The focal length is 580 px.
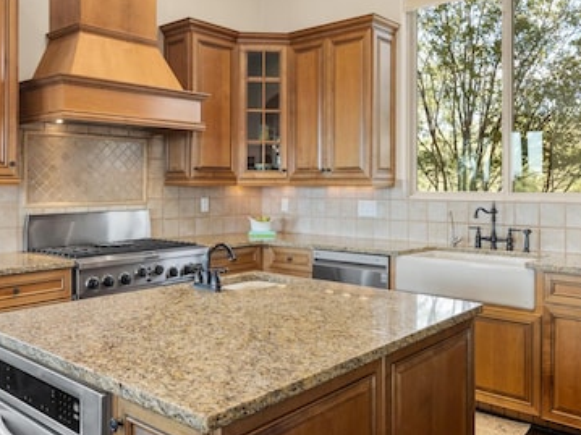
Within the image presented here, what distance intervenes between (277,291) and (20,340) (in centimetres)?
99

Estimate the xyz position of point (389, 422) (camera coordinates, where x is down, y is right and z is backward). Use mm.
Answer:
(575, 278, -1678)

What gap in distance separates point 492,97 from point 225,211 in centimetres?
234

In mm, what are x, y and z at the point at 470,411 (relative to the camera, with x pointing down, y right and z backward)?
(685, 638, -2109)

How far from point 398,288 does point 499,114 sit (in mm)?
1424

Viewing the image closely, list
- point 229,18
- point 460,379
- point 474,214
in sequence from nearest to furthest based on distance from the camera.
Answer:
point 460,379, point 474,214, point 229,18

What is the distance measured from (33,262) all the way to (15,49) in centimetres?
119

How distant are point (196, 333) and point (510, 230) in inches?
106

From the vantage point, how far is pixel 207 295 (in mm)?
2244

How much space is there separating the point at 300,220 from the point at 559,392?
8.21 ft

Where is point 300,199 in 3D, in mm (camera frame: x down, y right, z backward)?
(-160, 85, -5028)

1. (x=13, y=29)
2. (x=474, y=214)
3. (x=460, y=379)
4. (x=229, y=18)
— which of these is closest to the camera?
(x=460, y=379)

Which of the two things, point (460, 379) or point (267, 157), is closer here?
point (460, 379)

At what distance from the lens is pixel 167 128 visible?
3.87 m

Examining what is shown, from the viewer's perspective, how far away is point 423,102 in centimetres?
439

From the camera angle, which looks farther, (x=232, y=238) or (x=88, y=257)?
(x=232, y=238)

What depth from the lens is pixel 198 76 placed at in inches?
170

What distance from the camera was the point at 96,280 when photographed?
330 cm

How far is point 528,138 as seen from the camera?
385 cm

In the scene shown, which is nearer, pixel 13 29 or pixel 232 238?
pixel 13 29

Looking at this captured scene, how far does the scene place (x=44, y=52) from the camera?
3707mm

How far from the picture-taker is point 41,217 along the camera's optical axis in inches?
147

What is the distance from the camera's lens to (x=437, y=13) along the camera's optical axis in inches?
169
